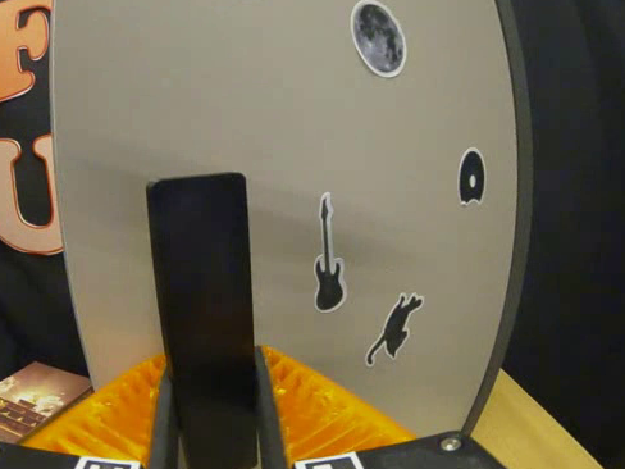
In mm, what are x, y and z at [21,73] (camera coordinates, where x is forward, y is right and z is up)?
(633, -576, 361)

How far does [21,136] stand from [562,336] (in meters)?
1.368

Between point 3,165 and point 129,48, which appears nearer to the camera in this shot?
point 129,48

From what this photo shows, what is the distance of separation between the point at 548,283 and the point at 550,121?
43.5cm

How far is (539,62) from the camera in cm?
82.8

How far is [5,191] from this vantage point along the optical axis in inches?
26.75

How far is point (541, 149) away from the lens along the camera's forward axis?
0.866 m

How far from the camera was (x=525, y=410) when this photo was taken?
0.595 meters

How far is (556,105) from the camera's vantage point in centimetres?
84.3

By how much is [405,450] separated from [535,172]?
0.966 meters

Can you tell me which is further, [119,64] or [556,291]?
[556,291]

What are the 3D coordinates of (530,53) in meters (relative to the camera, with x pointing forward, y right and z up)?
(0.827, 0.557, 0.459)

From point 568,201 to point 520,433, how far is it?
61.3 centimetres

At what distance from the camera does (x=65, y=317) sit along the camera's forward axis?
2.451 ft

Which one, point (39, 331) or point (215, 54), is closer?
point (215, 54)

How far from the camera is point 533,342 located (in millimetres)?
942

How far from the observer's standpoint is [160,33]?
11.9 centimetres
